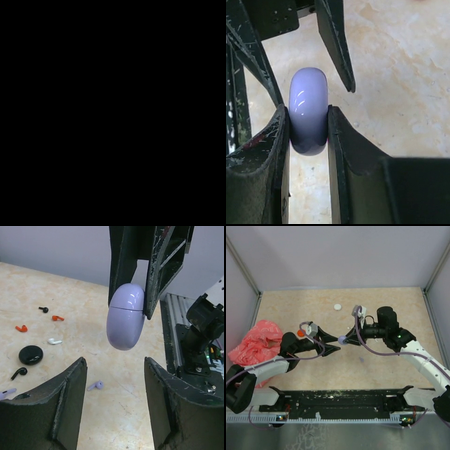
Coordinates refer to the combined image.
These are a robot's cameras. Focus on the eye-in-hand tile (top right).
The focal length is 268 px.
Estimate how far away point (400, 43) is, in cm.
43.5
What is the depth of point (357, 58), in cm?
44.1
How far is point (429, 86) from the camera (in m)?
0.396
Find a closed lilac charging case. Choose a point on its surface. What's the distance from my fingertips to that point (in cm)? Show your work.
Where the fingertips would meet: pixel (313, 111), depth ≈ 14.9 cm
Closed lilac charging case: pixel (308, 107), depth ≈ 12.8 cm
Forward = object depth - fingertip depth = 12.8 - 14.9 = -2.1 cm
Right of the fingertips ≈ -0.2 cm
Down from the fingertips ≈ -0.5 cm
Total distance = √(forward² + right² + down²) = √((-2.1)² + (-0.2)² + (-0.5)²) = 2.2 cm
